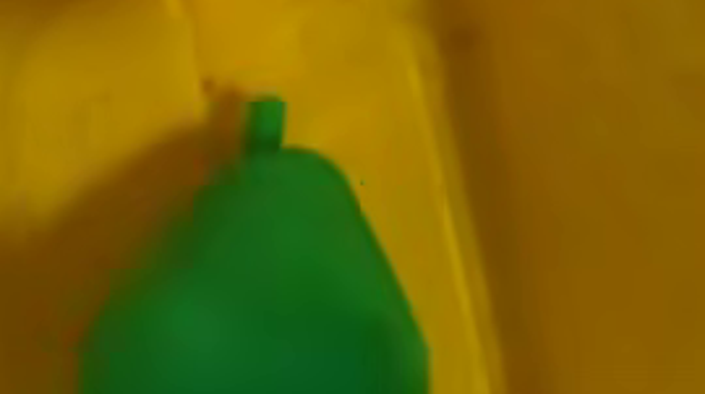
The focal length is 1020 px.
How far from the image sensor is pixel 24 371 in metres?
0.215

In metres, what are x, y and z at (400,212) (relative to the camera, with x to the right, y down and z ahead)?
(0.011, 0.004, 0.233)

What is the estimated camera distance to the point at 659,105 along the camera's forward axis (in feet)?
0.591

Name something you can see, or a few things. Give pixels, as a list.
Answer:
- green pear [251,382]

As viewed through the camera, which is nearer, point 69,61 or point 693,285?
point 693,285

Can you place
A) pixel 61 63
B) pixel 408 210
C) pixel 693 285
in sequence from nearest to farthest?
pixel 693 285
pixel 61 63
pixel 408 210

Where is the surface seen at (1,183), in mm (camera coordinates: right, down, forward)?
(-75, -3, 207)

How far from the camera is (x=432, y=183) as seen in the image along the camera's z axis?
232 mm

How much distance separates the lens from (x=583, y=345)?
0.220 meters

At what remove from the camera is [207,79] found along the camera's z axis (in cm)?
22.0

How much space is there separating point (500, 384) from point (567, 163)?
0.062 m

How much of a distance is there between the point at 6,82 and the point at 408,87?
3.48 inches

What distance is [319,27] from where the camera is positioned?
0.221 meters

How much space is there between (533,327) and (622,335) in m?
0.031

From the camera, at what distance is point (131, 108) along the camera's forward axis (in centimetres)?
21.6

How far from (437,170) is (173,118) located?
0.200 feet

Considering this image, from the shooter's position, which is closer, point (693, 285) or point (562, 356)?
point (693, 285)

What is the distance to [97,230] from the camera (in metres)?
0.218
